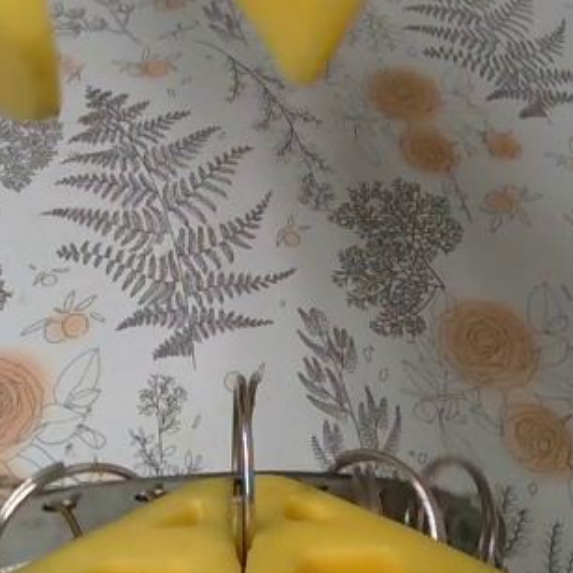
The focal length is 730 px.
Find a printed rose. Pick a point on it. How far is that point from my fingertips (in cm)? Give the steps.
Where the fingertips would meet: pixel (240, 516), depth ≈ 9.3 cm
Printed rose: pixel (489, 346), depth ≈ 29.5 cm
Forward = object depth − fingertip depth = 29.5 − 9.3 = 20.2 cm
Right of the fingertips ≈ 10.4 cm
Down from the fingertips ≈ 0.8 cm
Straight-line distance = √(forward² + right² + down²) = √(20.2² + 10.4² + 0.8²) = 22.7 cm
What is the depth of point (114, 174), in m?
0.34
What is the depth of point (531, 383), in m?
0.29
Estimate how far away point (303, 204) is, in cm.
33.3
